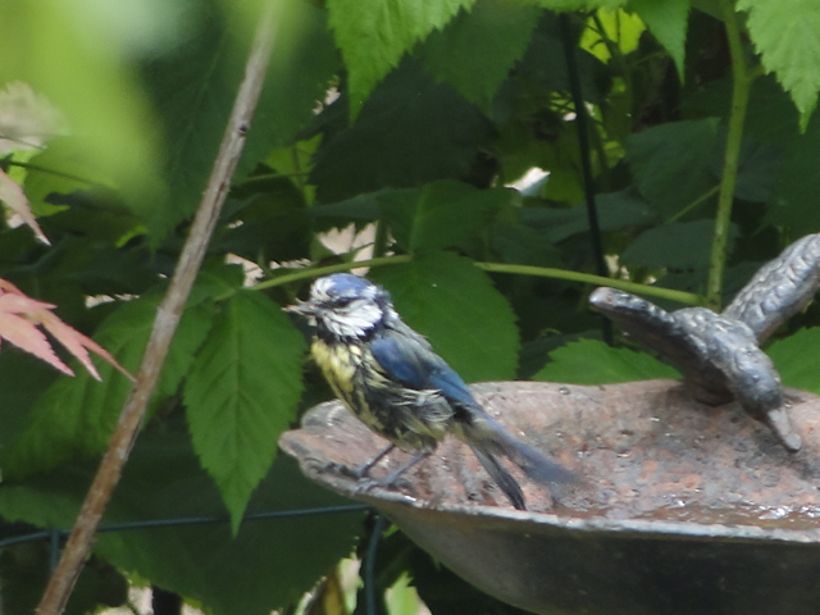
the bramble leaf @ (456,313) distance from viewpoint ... 67.2 centimetres
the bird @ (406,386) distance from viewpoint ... 58.7 centimetres
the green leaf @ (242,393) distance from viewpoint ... 62.8 centimetres
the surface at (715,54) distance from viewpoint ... 93.1 centimetres
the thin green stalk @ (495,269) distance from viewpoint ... 69.2 centimetres
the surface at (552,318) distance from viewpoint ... 81.9 centimetres
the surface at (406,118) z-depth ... 80.6 centimetres
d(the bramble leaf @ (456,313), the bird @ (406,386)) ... 9.1 centimetres
